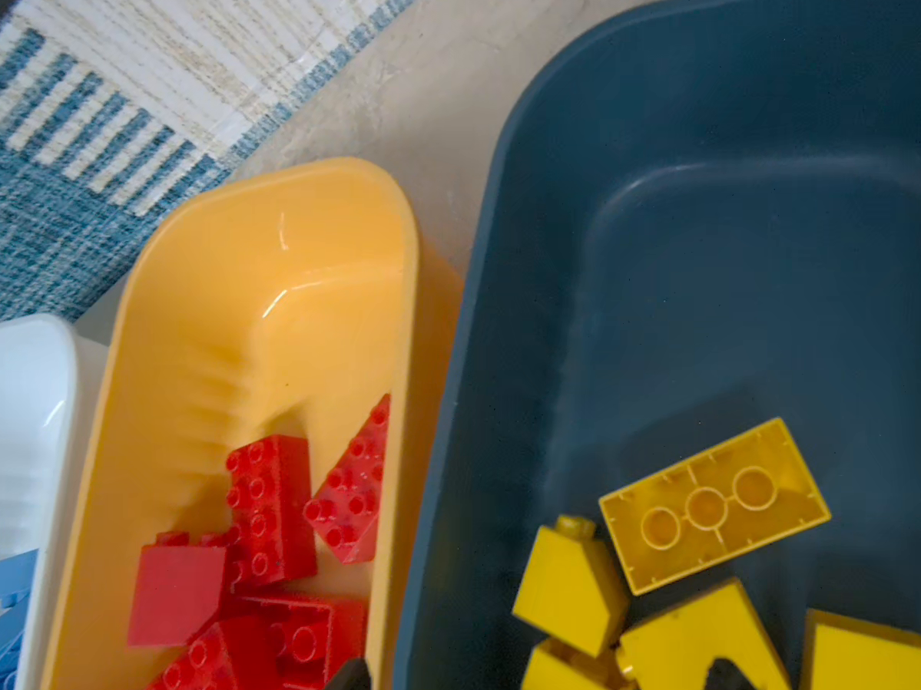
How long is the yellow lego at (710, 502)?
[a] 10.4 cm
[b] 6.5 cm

b

